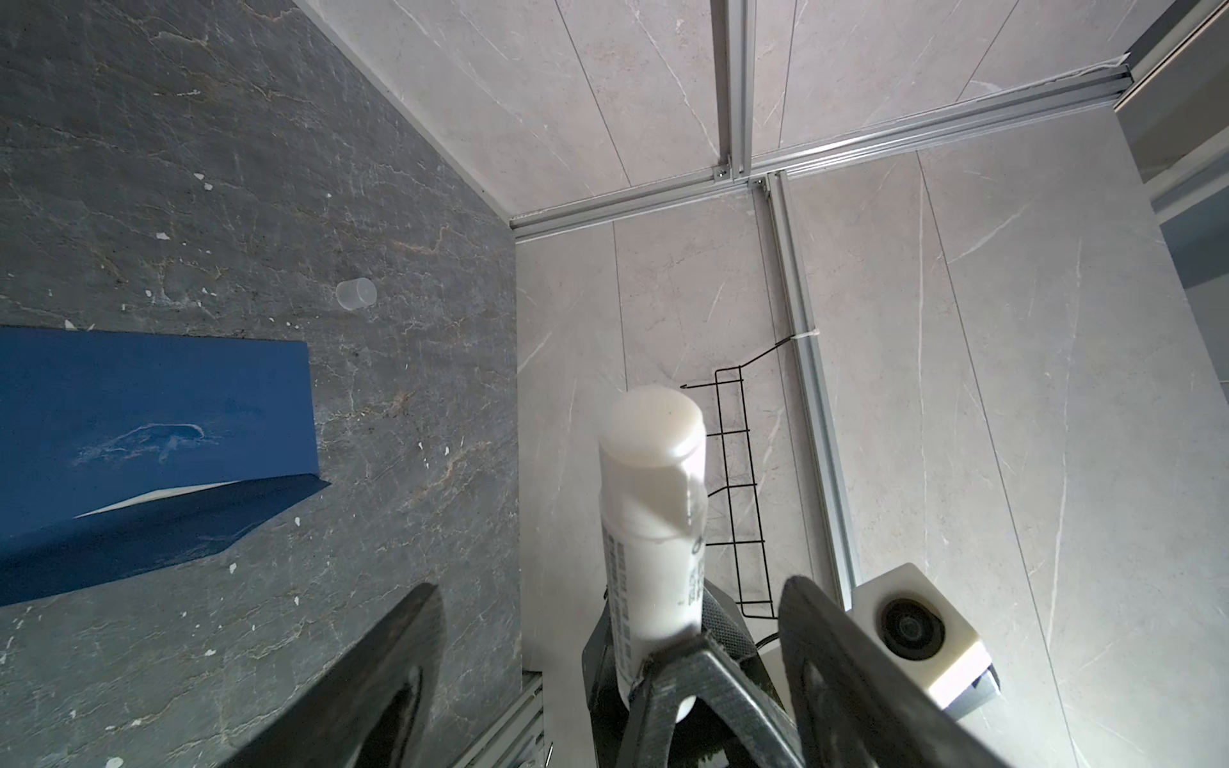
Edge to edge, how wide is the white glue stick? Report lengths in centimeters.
2.2 cm
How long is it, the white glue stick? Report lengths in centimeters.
6.2 cm
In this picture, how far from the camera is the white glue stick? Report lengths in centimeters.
8.6 cm
